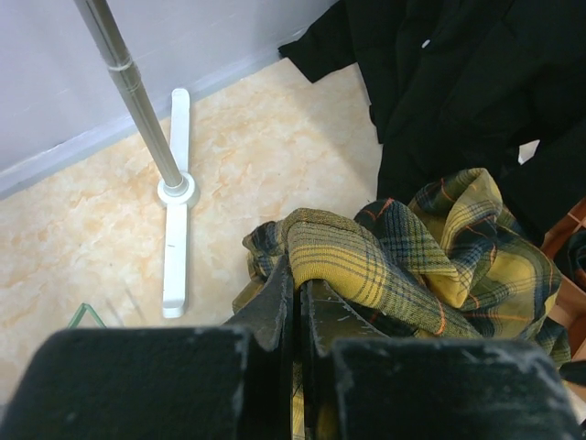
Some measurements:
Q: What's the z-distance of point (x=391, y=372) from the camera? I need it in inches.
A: 1.2
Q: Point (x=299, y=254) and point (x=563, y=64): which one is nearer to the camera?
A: point (x=299, y=254)
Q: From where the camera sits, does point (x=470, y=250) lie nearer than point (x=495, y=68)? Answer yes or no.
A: yes
